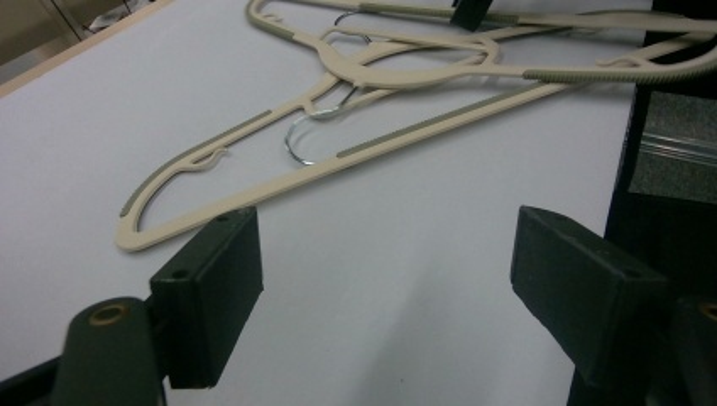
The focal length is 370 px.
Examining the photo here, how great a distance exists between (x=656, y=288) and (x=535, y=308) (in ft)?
0.098

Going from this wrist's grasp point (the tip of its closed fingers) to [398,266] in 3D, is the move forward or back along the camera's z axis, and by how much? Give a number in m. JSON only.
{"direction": "forward", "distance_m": 0.065}

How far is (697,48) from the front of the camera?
0.875 feet

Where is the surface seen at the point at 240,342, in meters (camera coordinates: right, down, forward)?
(-0.051, 0.062, 0.161)

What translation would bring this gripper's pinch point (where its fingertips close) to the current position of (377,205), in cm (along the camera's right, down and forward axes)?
(0.1, -0.5, 9.1)

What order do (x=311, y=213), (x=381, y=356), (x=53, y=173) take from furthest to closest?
(x=53, y=173), (x=311, y=213), (x=381, y=356)

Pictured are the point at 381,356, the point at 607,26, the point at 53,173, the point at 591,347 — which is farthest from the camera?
the point at 607,26

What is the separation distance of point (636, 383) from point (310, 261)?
0.456 ft

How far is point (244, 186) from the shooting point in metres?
0.224

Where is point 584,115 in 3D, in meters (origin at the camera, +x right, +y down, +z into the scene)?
(0.146, -0.056, 0.234)

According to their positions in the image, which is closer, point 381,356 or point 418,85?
point 381,356

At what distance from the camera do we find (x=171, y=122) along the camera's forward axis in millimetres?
278

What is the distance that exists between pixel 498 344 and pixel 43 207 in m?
0.277

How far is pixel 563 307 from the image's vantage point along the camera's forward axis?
0.263 ft

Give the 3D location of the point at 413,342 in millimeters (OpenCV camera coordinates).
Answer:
(24, 59, 153)

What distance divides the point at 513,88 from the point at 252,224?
0.759 ft

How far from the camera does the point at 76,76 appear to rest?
0.345m

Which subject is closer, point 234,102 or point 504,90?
point 504,90

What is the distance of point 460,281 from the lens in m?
0.169

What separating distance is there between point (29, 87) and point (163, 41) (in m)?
0.127

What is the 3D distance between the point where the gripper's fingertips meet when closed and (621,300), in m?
0.061

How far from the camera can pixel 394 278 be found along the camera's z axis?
0.569ft

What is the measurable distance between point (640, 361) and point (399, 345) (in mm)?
97

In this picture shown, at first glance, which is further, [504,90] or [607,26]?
[607,26]

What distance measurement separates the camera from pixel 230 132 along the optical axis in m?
0.259

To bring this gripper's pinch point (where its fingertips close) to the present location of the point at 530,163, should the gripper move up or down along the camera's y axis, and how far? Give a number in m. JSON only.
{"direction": "up", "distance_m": 0.029}

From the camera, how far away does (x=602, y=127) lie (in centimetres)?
22.5
